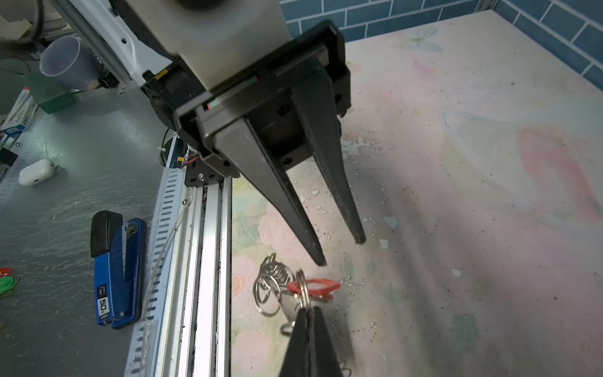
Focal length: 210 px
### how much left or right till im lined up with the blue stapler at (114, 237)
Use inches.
11.1 inches to the left.

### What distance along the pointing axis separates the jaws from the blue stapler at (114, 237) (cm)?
18.8 centimeters.

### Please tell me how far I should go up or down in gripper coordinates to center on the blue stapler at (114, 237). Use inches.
4.0 inches down.

